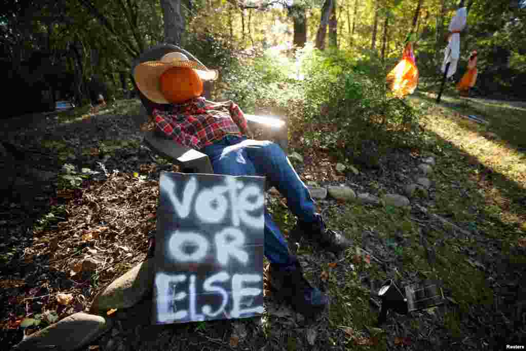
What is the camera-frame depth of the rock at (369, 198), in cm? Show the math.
Edges: (357, 196), (379, 200)
Actual size across the view ~ 25.5 cm
Size in pixels = sqrt((379 - 357)**2 + (200 - 196)**2) = 22 px
Focal length ~ 260 px
Depth = focal length * actual size / size in pixels = 260 * 25.5 / 22 = 301.4 cm
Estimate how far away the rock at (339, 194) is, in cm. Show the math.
Edges: (328, 193), (355, 193)
Actual size across the view ~ 29.6 cm
Size in pixels = 355 - 328 = 27 px
Depth = focal length * actual size / size in pixels = 260 * 29.6 / 27 = 285.0 cm
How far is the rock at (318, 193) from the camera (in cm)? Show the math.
Edges: (309, 191), (327, 192)
Actual size across the view ~ 19.1 cm
Size in pixels = sqrt((327 - 309)**2 + (192 - 191)**2) = 18 px
Depth = focal length * actual size / size in pixels = 260 * 19.1 / 18 = 275.9 cm
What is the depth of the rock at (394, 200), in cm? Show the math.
Edges: (382, 198), (409, 201)
Actual size across the view ~ 31.0 cm
Size in pixels = sqrt((409 - 382)**2 + (201 - 198)**2) = 27 px
Depth = focal length * actual size / size in pixels = 260 * 31.0 / 27 = 298.5 cm
